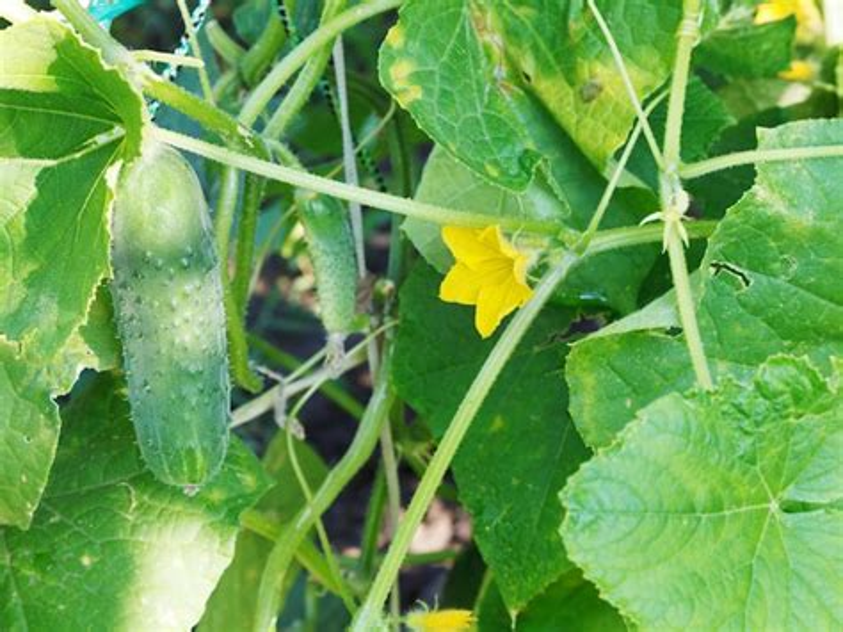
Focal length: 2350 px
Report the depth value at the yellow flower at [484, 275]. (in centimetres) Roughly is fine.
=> 77 cm
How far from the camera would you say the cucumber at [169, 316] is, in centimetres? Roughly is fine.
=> 72 cm
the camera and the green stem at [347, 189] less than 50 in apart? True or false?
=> true
